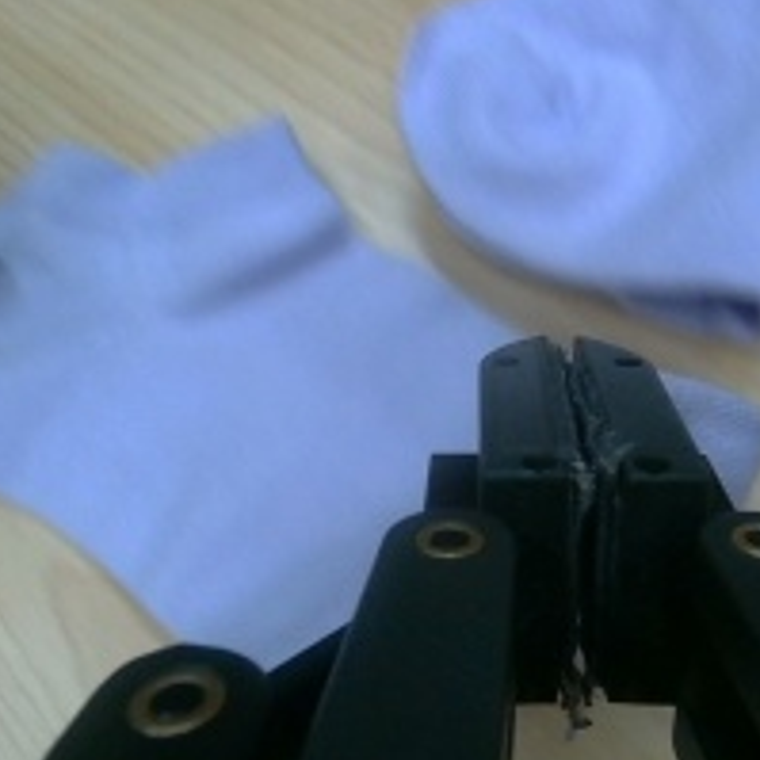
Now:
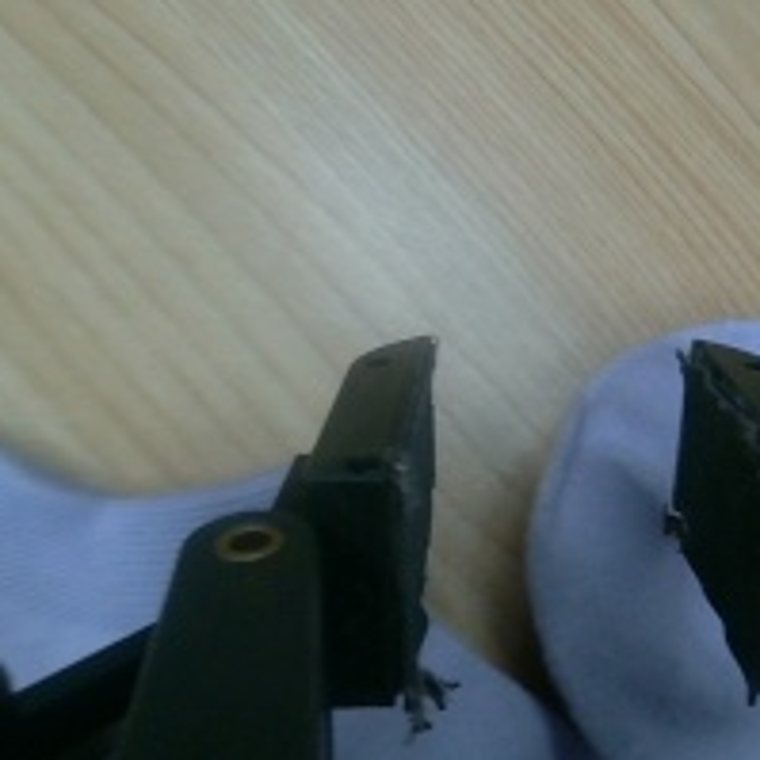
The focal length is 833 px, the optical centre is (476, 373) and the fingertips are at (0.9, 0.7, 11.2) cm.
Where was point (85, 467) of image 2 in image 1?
[129, 166]
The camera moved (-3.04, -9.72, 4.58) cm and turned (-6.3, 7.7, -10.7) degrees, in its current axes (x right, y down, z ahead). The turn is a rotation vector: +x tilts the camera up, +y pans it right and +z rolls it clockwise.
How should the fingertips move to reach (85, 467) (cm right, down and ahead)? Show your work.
In image 1: (129, 166)
Lens distortion: small
With the camera's turn undone = (129, 166) rotated by (6.3, -7.7, 10.7) degrees = (32, -32)
Shift in y = -32 - 467 = -499 px
Pixels from centre = -32 - 373 = -405 px
Depth = (focal length * move down - pixels from centre * move ahead) / shift = (833 * (-9.72) - (-405) * 4.58) / (-499) = (-8096.76 - (-1854.9)) / (-499) = -6241.86 / (-499) = 12.5 cm
Right of the camera = (x - centre x) * depth / focal length = (85 - 476) * 12.5 / 833 = -5.9 cm
Down from the camera = (y - centre y) * depth / focal length = (467 - 373) * 12.5 / 833 = 1.4 cm
From the fingertips = (right, down, depth) - fingertips = (-5.9, 1.4, 12.5) - (0.9, 0.7, 11.2) = (-6.8, 0.7, 1.3) cm
If I closed now, would that point be between the fingertips? no
